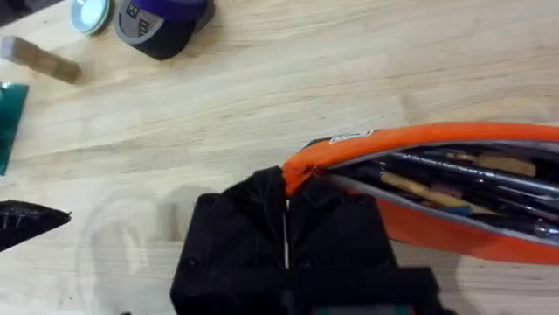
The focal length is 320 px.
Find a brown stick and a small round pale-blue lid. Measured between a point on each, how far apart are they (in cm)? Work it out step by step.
Brown stick: pixel (40, 59), depth ≈ 46.2 cm
Small round pale-blue lid: pixel (92, 13), depth ≈ 50.3 cm
Difference across the image ≈ 9.9 cm
Depth difference = 50.3 − 46.2 = 4.1 cm
Straight-line distance = √(difference across the image² + depth difference²) = √(9.9² + 4.1²) = 10.7 cm
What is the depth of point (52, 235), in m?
0.476
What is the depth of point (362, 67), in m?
0.330
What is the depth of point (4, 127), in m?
0.563
